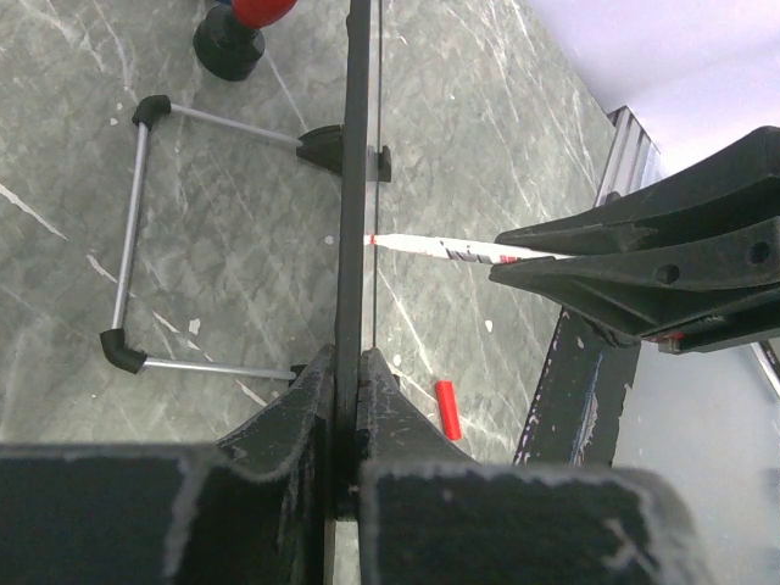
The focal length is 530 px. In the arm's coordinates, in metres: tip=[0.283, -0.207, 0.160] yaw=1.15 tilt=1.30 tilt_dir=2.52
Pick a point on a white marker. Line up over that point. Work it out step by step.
White marker: pixel (468, 250)
Going straight down, the gripper lands at: (183, 412)
Error right in the image ~ 0.086 m
Error up in the image ~ 0.071 m
Image right, in the arm's axes = (cos(yaw), sin(yaw)) = (cos(1.15), sin(1.15)) = (0.408, 0.913)
Image up, in the arm's axes = (-sin(yaw), cos(yaw)) = (-0.913, 0.408)
Move = error right * image right + error up * image up = 0.086 * (0.408, 0.913) + 0.071 * (-0.913, 0.408) = (-0.030, 0.107) m
Goal = tip + move = (0.283, -0.207) + (-0.030, 0.107) = (0.253, -0.100) m
Distance to move = sqrt((-0.030)**2 + 0.107**2) = 0.111 m
Lined up to begin with (within 0.02 m)? 0.111 >= 0.02, so no
